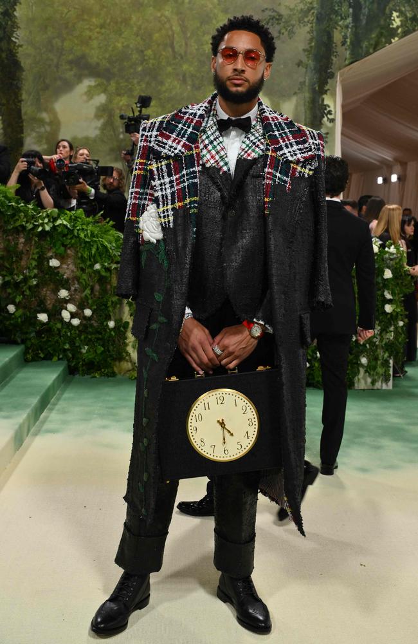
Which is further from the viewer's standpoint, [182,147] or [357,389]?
[357,389]

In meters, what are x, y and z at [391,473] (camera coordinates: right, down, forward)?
(1.01, 0.84, 3.91)

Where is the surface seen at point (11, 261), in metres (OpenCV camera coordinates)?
(-1.67, -0.51, 5.95)

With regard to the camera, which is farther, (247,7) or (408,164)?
(408,164)

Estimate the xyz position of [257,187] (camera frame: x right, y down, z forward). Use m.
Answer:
(0.14, -0.38, 2.02)

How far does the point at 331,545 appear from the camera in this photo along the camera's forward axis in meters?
2.93

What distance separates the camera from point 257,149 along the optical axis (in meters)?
2.03

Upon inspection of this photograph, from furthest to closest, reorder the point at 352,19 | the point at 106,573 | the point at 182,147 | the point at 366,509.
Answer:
the point at 352,19 > the point at 366,509 > the point at 106,573 > the point at 182,147

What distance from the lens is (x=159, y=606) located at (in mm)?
2369

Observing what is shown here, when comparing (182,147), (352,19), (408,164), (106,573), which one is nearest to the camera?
(182,147)

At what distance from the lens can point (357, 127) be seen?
1756cm

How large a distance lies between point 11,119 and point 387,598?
11.7 m

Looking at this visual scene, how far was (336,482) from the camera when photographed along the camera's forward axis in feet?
12.2

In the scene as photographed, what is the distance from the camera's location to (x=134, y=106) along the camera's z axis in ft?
43.3

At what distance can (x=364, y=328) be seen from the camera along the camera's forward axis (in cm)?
379

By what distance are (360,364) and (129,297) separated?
4.09 metres

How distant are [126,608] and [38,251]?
4.12m

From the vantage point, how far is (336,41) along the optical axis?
41.2 feet

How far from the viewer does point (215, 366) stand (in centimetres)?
204

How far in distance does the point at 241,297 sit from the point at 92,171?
4.47m

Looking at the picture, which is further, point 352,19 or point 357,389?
point 352,19

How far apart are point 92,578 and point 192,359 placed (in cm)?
105

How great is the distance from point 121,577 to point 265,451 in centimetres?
66
